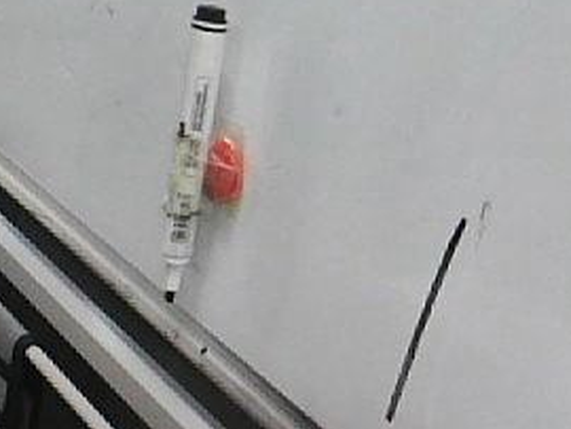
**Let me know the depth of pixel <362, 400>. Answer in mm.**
405 mm or so.

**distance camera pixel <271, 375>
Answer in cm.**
Somewhere near 44.9 cm.

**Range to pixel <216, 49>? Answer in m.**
The depth is 0.435 m.

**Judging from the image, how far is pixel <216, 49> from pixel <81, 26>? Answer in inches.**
It comes to 5.7 in.

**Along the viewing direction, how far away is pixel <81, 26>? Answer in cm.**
Depth: 55.3 cm.

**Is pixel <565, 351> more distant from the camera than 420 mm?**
no

